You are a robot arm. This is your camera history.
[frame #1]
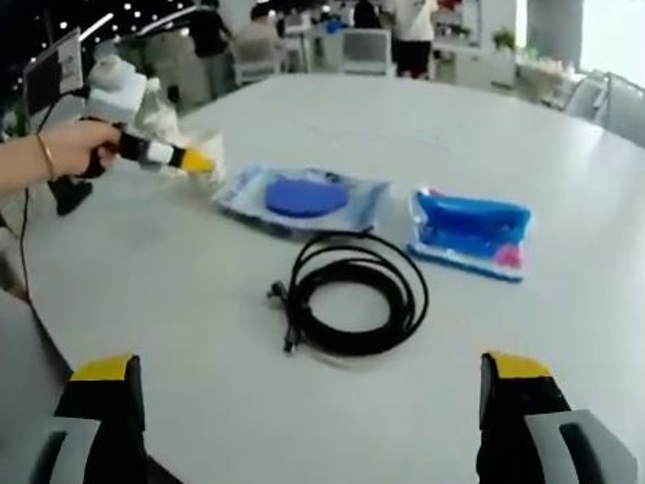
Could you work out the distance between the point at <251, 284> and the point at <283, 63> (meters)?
3.264

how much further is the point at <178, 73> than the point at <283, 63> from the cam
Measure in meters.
0.875

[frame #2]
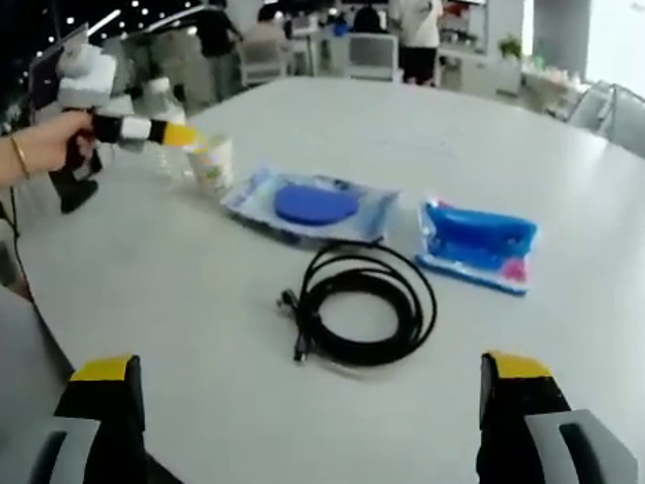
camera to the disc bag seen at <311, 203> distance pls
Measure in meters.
0.354

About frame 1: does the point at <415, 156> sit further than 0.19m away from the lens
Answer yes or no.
Yes.

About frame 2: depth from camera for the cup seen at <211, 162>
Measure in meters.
0.367

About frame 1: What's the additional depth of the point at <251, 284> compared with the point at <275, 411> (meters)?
0.091

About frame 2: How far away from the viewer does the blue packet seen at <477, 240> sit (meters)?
0.279

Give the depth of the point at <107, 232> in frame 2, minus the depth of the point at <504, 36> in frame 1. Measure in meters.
-1.890

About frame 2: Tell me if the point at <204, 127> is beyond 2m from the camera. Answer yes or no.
No.

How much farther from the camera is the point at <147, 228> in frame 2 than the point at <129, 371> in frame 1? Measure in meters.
0.276

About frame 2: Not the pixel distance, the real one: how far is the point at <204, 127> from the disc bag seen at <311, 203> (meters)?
0.495

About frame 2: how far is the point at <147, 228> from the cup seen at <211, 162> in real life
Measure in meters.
0.132

